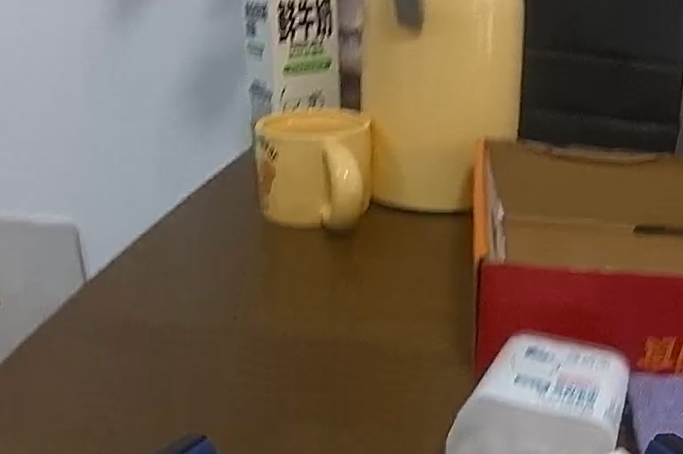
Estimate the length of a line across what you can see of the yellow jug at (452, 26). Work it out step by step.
True span ~ 13.3 cm
Edge pixels: (364, 23), (523, 29)
Span in the image = sqrt((523 - 364)**2 + (29 - 23)**2) = 159 px
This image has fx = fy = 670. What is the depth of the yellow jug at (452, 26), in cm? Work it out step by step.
Depth = focal length * true span / span in the image = 670 * 13.3 / 159 = 56.0 cm
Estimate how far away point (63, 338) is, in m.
0.375
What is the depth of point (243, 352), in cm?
37.3
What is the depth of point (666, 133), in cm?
65.0
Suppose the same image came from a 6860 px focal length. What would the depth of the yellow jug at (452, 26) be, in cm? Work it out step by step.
Depth = focal length * true span / span in the image = 6860 * 13.3 / 159 = 573.8 cm
